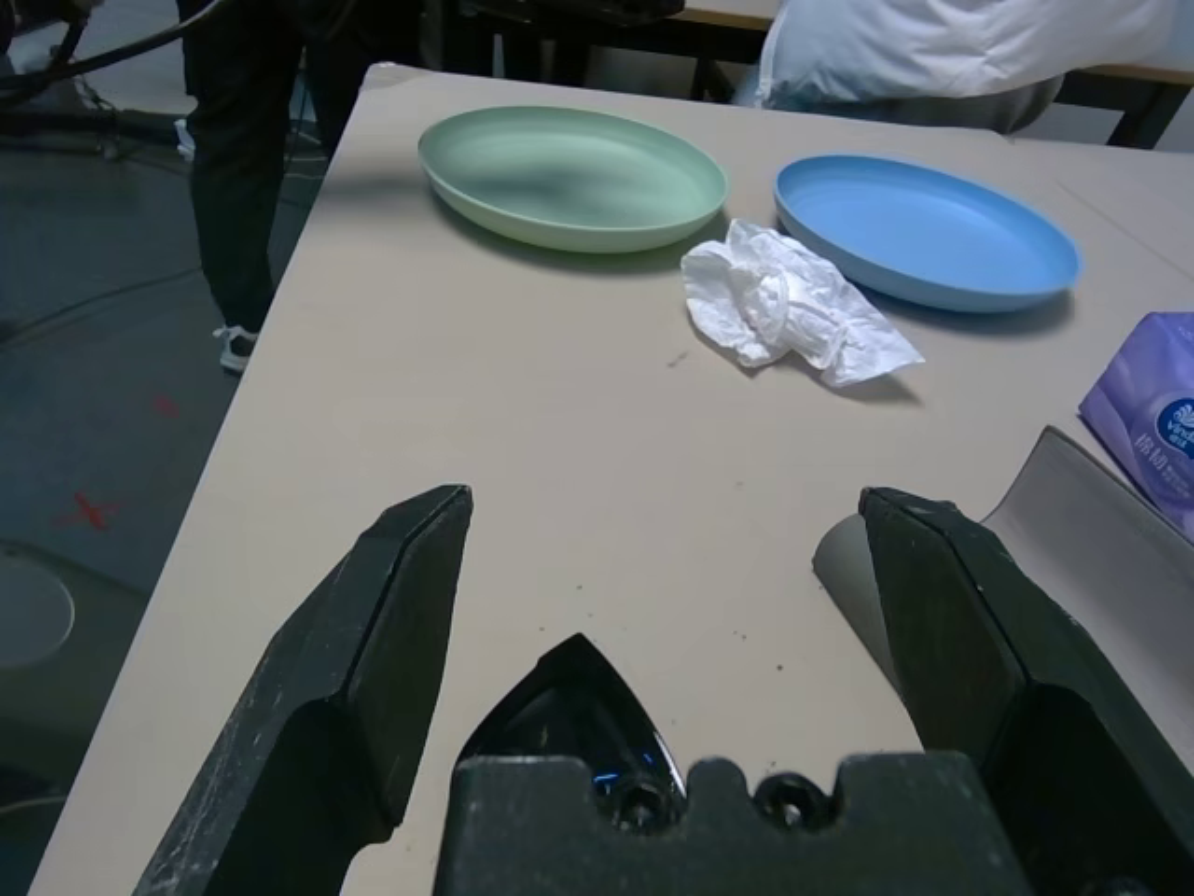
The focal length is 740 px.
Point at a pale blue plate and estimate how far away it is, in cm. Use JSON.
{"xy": [918, 234], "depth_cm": 48.4}
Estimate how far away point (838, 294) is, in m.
0.354
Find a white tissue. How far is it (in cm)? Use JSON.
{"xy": [765, 297], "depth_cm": 34.0}
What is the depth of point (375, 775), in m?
0.082
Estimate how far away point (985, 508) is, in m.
0.294
